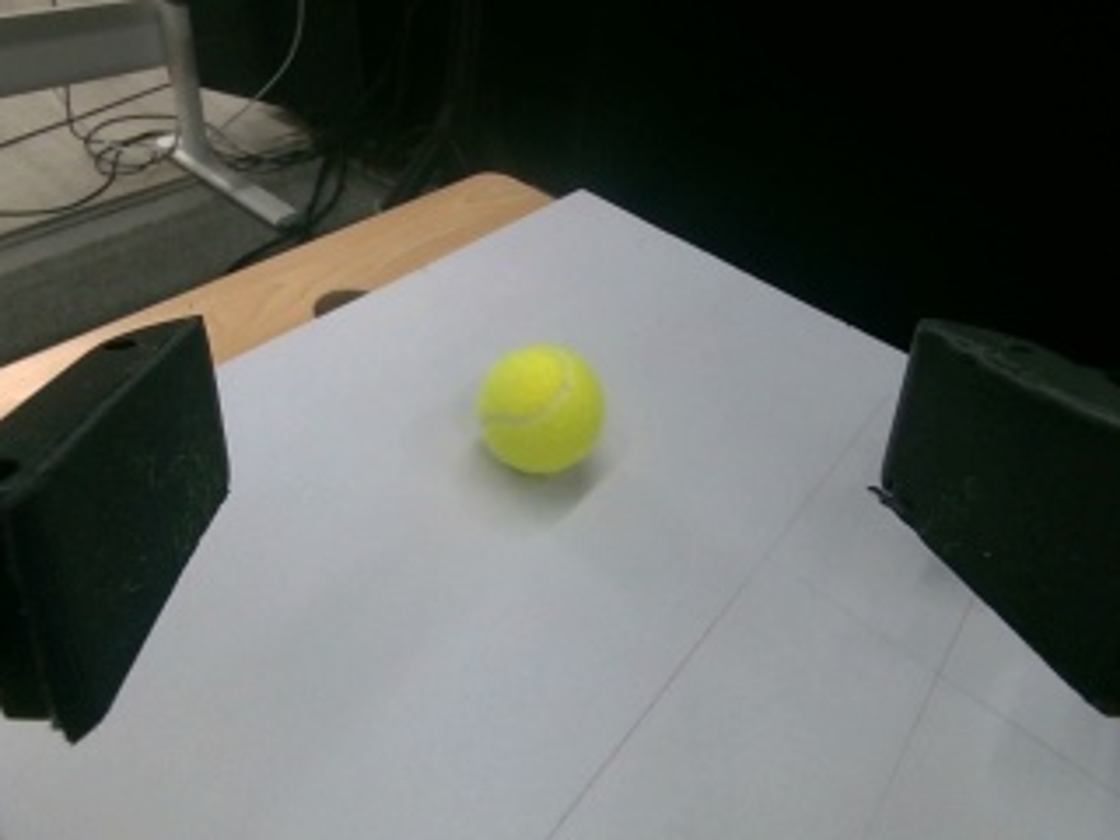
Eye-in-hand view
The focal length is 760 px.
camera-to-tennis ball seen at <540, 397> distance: 37.0 centimeters
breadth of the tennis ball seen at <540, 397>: 6.4 centimeters
